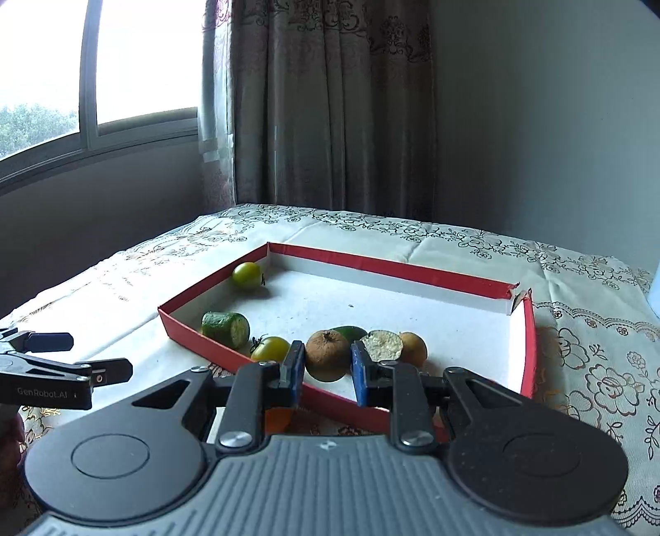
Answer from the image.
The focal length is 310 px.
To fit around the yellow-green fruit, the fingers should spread 36 millimeters.
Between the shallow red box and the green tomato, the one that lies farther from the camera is the shallow red box.
